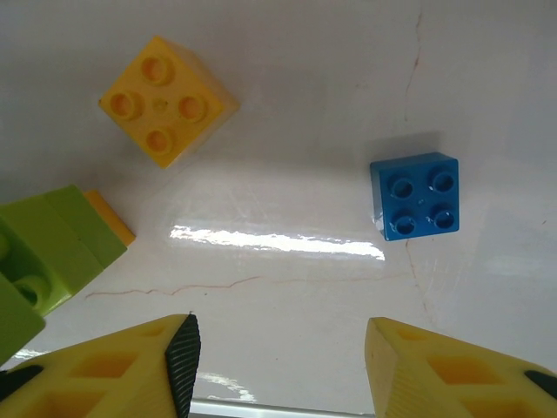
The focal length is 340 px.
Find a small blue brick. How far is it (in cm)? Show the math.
Pixel: (414, 187)
Edges: (373, 199), (458, 192)
Size in pixels = sqrt((458 - 373)**2 + (199 - 192)**2) = 85 px
Real size ~ 3.4 cm
Depth = focal length * real size / size in pixels = 340 * 3.4 / 85 = 13.6 cm
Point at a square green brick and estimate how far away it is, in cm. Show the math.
Pixel: (68, 200)
Edges: (58, 189), (116, 257)
Size in pixels = sqrt((116 - 58)**2 + (257 - 189)**2) = 89 px
Real size ~ 3.7 cm
Depth = focal length * real size / size in pixels = 340 * 3.7 / 89 = 14.1 cm
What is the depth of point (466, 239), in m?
0.166
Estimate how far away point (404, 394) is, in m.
0.067
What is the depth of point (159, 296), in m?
0.184
